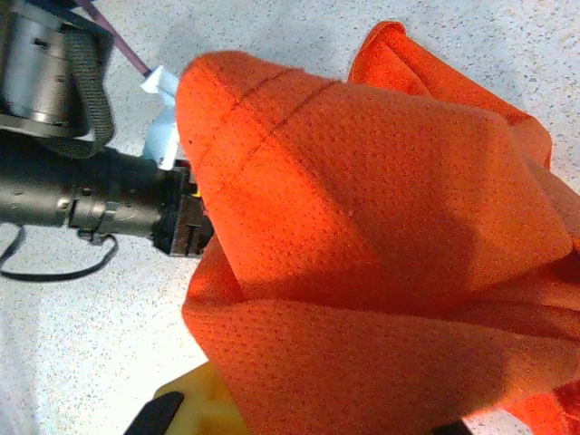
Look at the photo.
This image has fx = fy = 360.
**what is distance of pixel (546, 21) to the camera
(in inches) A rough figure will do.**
approx. 12 inches

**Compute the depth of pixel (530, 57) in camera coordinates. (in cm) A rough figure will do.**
approx. 31 centimetres

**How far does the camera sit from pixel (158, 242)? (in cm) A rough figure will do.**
approx. 25 centimetres

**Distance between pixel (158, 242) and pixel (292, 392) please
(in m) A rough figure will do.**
approx. 0.21 metres

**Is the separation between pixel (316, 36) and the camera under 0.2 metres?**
nope

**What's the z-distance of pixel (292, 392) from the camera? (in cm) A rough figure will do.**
approx. 6 centimetres

